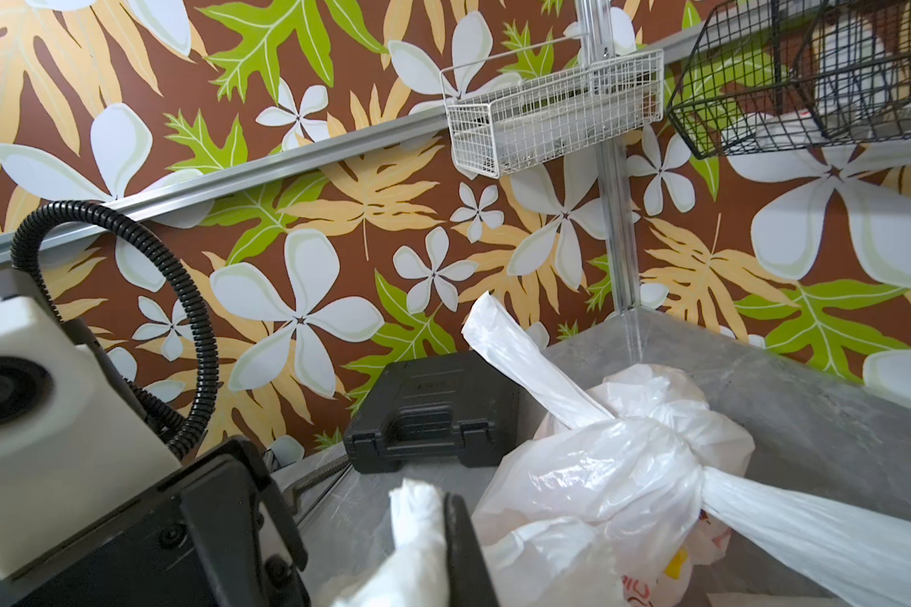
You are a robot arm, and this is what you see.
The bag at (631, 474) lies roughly nineteen centimetres from the fingertips.
